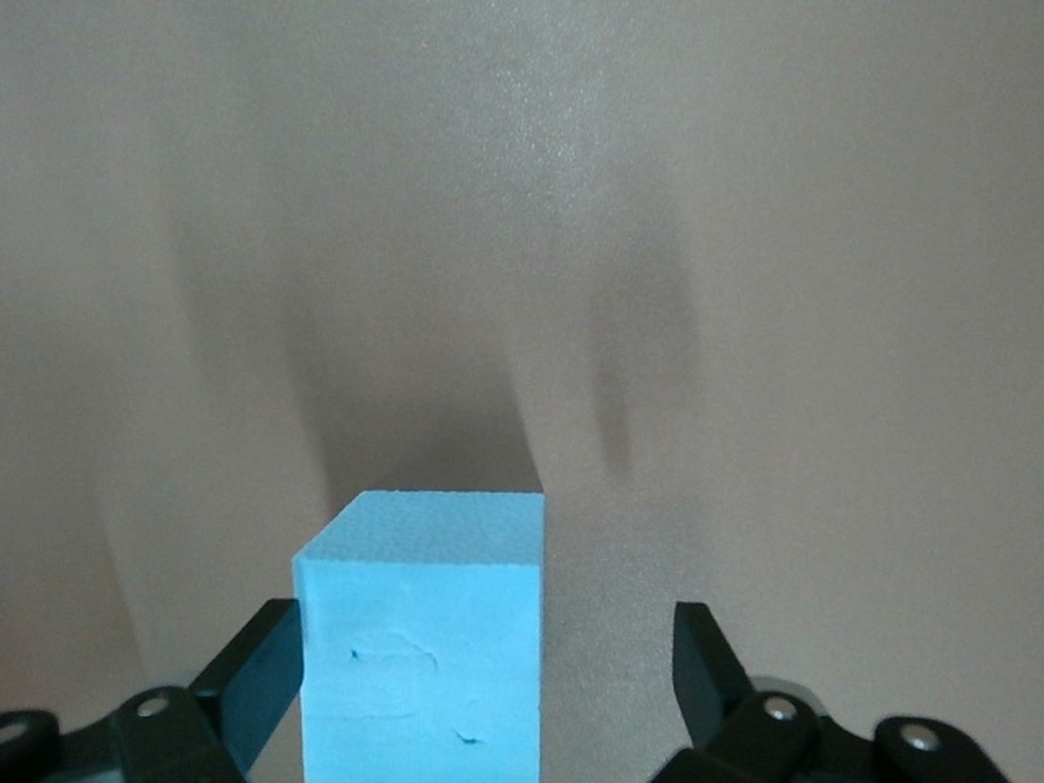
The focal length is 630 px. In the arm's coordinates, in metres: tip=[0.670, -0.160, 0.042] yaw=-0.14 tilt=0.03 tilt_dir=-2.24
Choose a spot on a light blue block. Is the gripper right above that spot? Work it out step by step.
Light blue block: at (418, 586)
Going straight down, the gripper lands at: (487, 637)
Error right in the picture ≈ -0.015 m
Error up in the picture ≈ 0.020 m
Picture right, in the arm's axes = (cos(yaw), sin(yaw)) = (cos(-0.14), sin(-0.14)) = (0.990, -0.140)
Picture up, in the arm's axes = (-sin(yaw), cos(yaw)) = (0.140, 0.990)
Move = error right × picture right + error up × picture up = -0.015 × (0.990, -0.140) + 0.020 × (0.140, 0.990) = (-0.012, 0.022) m
Target = tip + move = (0.670, -0.160) + (-0.012, 0.022) = (0.658, -0.138) m
Length of the move = √((-0.012)² + 0.022²) = 0.025 m
Lined up (within 0.02 m)? 0.025 ≥ 0.02, so no
